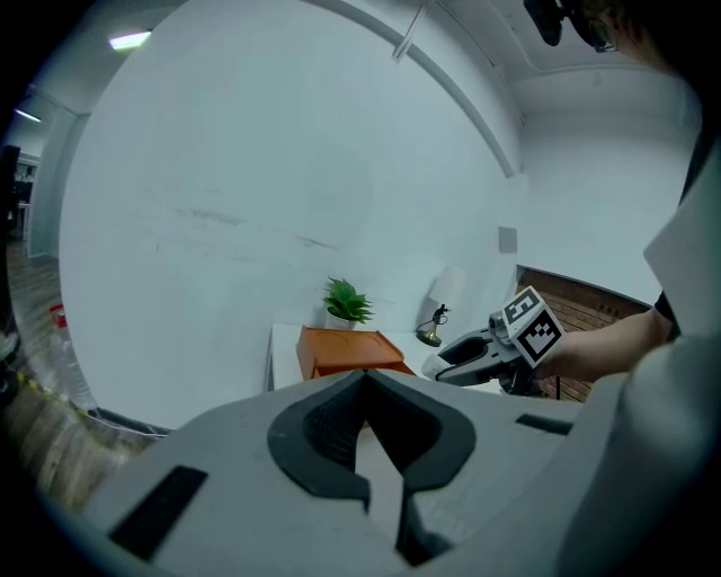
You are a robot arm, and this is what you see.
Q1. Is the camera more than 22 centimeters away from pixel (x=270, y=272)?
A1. Yes.

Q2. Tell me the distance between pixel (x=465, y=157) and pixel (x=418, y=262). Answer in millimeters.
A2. 708 millimeters.

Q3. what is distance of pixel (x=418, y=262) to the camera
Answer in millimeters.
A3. 754 millimeters.

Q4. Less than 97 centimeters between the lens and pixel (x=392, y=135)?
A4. Yes.

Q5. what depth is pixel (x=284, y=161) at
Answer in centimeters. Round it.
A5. 41 centimeters.

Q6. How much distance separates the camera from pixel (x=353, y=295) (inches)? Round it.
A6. 21 inches.

